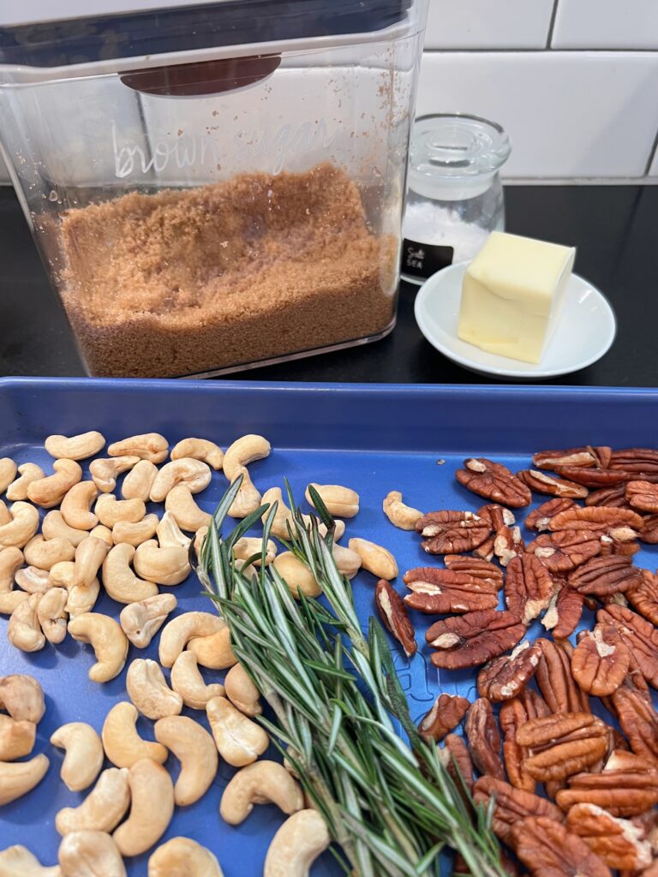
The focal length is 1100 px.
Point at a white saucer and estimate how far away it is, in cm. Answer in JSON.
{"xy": [560, 352], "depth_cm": 47.4}
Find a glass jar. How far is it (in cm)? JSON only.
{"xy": [451, 192], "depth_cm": 50.1}
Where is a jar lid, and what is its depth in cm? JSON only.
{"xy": [455, 155], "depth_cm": 49.6}
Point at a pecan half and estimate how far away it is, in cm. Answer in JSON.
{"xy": [473, 638], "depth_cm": 39.1}
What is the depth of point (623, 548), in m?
0.414
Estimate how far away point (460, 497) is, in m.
0.438
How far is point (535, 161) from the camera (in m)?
0.573
